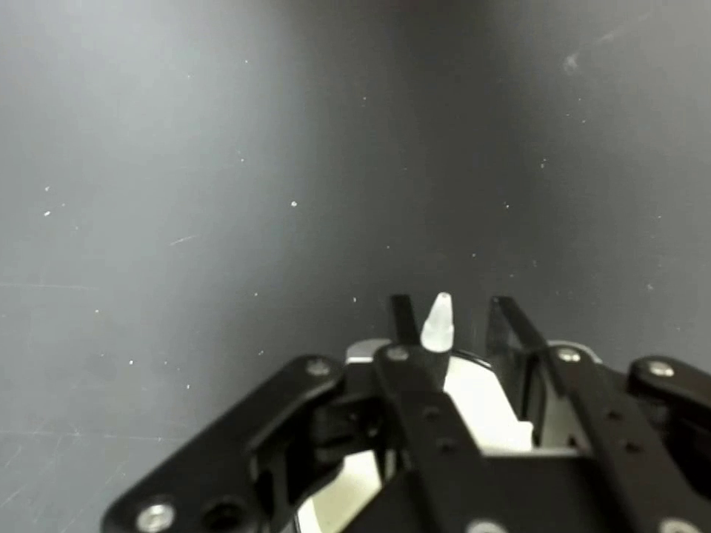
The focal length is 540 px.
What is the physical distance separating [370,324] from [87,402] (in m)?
0.139

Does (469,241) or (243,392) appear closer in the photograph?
(243,392)

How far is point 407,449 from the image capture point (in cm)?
8.9

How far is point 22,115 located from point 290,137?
0.442 ft

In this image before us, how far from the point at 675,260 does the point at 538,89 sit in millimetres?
127

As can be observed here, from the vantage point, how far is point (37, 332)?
255mm

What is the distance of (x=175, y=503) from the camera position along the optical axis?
82 millimetres

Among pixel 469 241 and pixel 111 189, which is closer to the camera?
pixel 111 189

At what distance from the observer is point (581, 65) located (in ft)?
1.092

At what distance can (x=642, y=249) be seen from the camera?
31.1 centimetres

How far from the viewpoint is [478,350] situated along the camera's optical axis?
0.284 meters

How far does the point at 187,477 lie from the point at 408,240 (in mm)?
217

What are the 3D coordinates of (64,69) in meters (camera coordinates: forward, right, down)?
(0.284, -0.152, -0.103)

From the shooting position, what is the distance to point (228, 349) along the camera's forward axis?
0.265 metres

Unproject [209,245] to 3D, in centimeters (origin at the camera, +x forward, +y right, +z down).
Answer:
(27.5, -7.4, -1.1)

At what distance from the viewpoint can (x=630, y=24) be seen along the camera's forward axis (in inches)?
13.57

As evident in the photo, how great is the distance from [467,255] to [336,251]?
72mm

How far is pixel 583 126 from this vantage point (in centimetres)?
32.3

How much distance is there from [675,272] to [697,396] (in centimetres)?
23.2

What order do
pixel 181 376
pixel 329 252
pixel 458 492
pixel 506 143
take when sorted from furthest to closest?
1. pixel 506 143
2. pixel 329 252
3. pixel 181 376
4. pixel 458 492

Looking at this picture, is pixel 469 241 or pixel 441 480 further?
pixel 469 241

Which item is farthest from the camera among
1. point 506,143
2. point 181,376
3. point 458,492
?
point 506,143

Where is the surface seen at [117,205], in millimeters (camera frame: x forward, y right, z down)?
(273, -119, -31)
